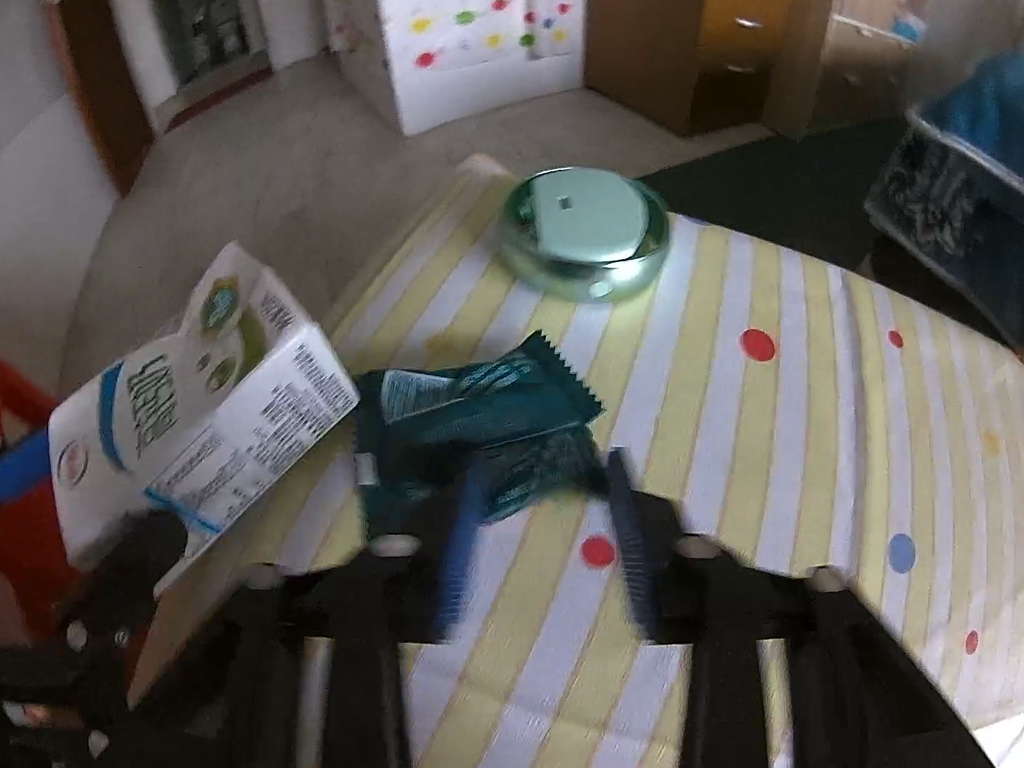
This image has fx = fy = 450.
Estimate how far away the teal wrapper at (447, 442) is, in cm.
13.2
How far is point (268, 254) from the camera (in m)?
0.827
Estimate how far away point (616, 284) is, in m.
0.157
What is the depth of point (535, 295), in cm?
16.7
